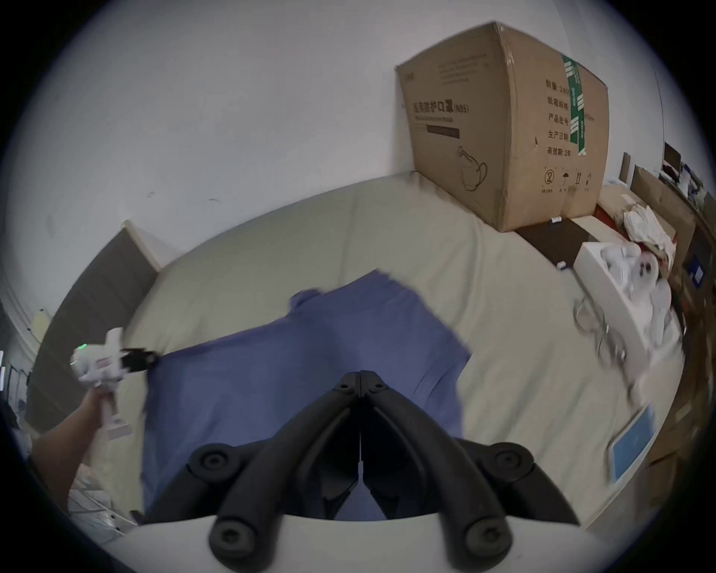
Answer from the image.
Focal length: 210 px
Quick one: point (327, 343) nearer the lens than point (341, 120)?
yep
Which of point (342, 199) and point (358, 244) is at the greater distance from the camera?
My answer is point (342, 199).
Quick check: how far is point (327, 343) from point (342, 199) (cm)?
They're about 59.5 cm apart.
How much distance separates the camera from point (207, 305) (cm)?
Depth: 49.7 cm.
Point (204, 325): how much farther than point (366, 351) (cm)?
13.6 cm, approximately.
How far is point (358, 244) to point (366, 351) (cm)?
Looks like 28.9 cm.
